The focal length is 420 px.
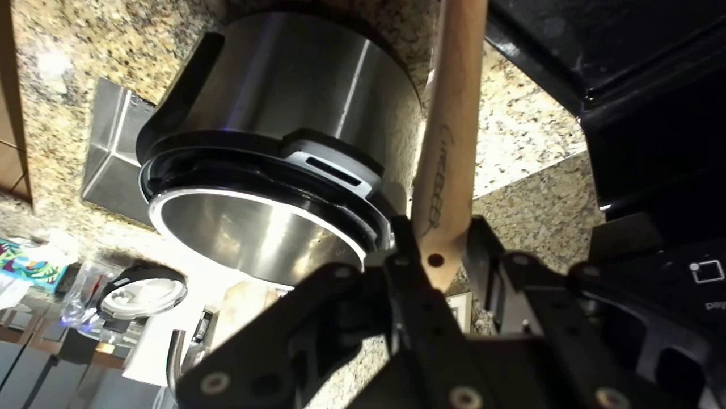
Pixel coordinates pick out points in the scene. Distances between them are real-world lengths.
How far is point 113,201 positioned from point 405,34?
0.865 meters

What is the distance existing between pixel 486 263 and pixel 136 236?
1.088 meters

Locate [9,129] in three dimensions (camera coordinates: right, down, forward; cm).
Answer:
(-93.7, -19.9, 109.6)

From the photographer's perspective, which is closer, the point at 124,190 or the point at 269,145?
the point at 269,145

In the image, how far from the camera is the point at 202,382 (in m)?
0.081

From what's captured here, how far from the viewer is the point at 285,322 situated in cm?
9.8

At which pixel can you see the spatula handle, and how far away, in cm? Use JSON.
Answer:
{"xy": [451, 130], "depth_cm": 15.5}

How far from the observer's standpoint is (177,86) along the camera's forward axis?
1.071ft

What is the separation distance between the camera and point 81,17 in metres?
0.461

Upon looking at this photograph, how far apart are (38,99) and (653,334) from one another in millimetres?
772

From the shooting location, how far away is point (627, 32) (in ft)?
1.001

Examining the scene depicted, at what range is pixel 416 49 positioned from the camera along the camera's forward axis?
41.5cm

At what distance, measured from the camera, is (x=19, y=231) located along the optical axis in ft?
3.838

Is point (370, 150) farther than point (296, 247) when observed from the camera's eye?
No

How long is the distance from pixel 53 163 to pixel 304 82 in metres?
0.707

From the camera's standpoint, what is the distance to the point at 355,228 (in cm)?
32.5

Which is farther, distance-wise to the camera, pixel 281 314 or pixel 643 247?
pixel 643 247

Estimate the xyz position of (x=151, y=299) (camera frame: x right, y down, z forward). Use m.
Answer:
(-0.636, 0.278, 1.237)
